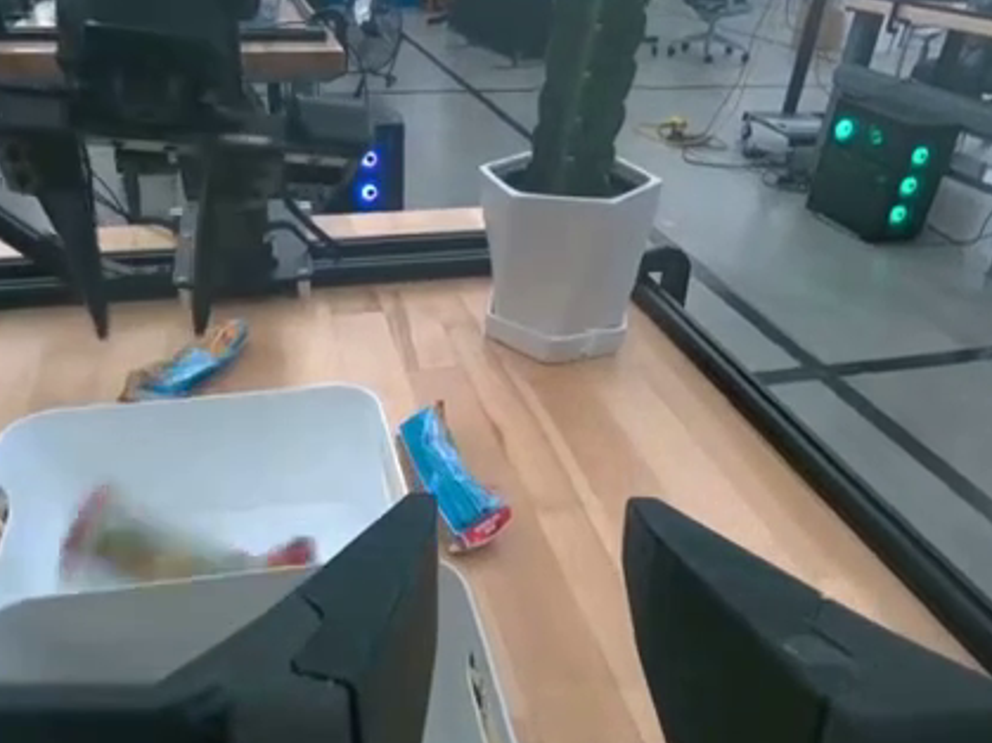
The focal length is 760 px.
Is the gripper to the left or right of the white tray at 185,472 in the image?
right
As seen in the picture, which way should the gripper move horizontally to close the gap between itself and the blurred red-and-green bar at 185,545?
left
